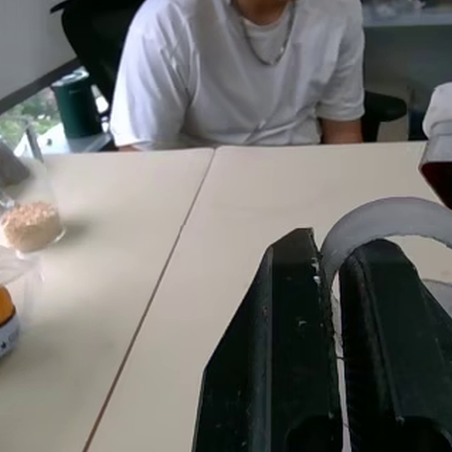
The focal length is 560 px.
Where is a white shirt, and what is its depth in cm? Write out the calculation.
Location: (193, 88)
Endpoints: (125, 47), (363, 47)
Apparent span = 363 - 125 = 238 px
Real span: about 40.9 cm
Depth = focal length * real span / apparent span = 560 * 40.9 / 238 = 96.2 cm
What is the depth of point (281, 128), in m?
0.999
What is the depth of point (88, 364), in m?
0.413
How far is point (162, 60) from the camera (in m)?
0.924
